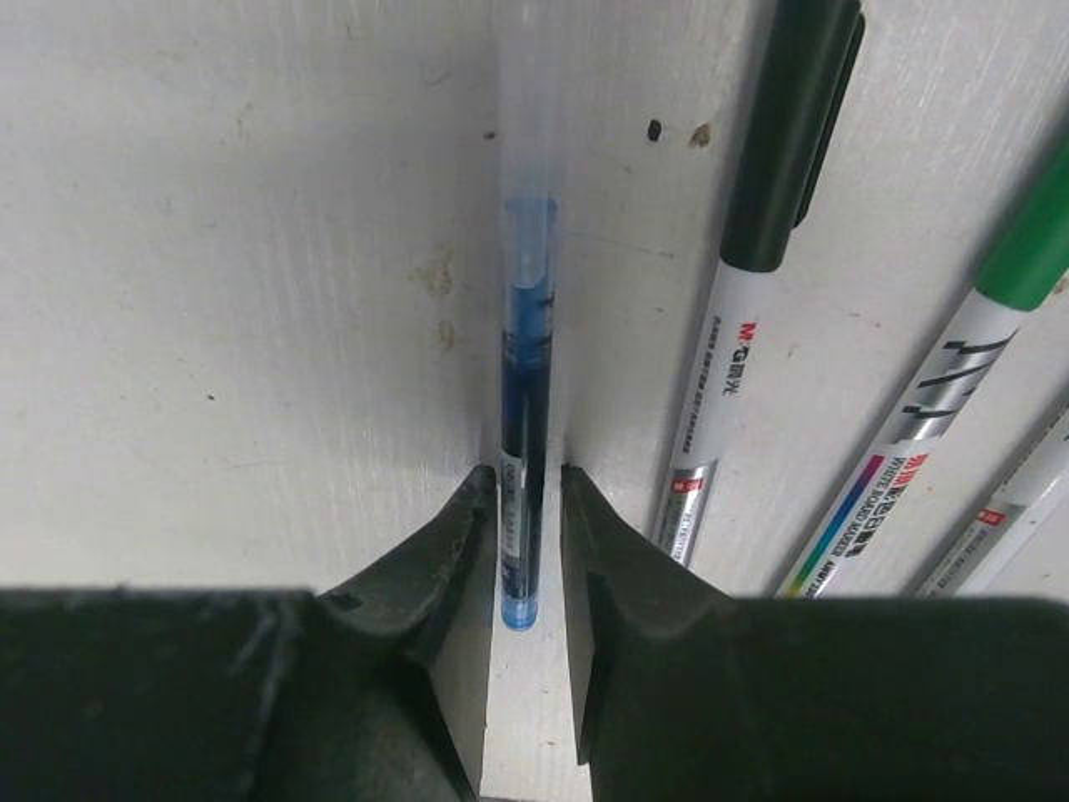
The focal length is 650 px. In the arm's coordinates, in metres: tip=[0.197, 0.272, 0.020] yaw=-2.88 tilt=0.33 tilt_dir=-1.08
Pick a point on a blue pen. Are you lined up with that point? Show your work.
Blue pen: at (531, 24)
Where the gripper would land: (530, 482)
Error right in the picture: about 0.000 m
Error up in the picture: about 0.091 m
Picture right, in the arm's axes = (cos(yaw), sin(yaw)) = (cos(-2.88), sin(-2.88)) = (-0.966, -0.259)
Picture up, in the arm's axes = (-sin(yaw), cos(yaw)) = (0.259, -0.966)
Move = error right * picture right + error up * picture up = 0.000 * (-0.966, -0.259) + 0.091 * (0.259, -0.966) = (0.024, -0.088) m
New position = tip + move = (0.197, 0.272) + (0.024, -0.088) = (0.221, 0.184) m
Length of the move = sqrt(0.024^2 + (-0.088)^2) = 0.091 m
Lined up (within 0.02 m)? 0.091 >= 0.02, so no
